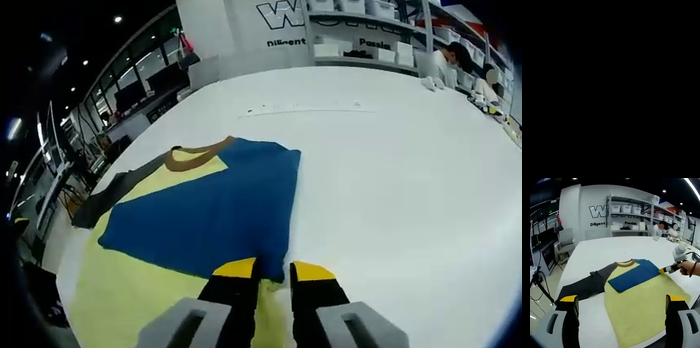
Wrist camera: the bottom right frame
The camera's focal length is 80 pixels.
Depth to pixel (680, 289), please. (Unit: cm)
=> 25.6 cm
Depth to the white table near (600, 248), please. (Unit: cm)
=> 70.3 cm
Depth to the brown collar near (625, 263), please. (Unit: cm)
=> 47.5 cm
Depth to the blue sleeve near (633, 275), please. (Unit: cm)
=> 37.2 cm
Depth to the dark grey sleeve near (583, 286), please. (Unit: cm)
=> 32.1 cm
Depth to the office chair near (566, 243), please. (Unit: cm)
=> 183.5 cm
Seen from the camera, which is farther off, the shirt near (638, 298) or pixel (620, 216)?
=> pixel (620, 216)
